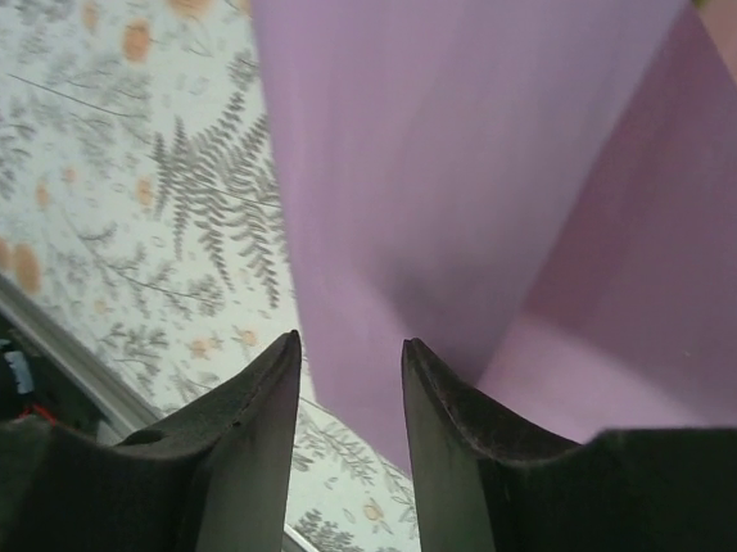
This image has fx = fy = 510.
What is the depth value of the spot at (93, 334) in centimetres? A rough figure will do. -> 34
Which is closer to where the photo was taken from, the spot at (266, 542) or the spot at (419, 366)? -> spot at (266, 542)
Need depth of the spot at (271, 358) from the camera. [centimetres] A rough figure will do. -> 12
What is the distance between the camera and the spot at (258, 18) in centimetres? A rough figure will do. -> 23
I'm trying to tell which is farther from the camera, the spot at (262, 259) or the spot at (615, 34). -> spot at (262, 259)
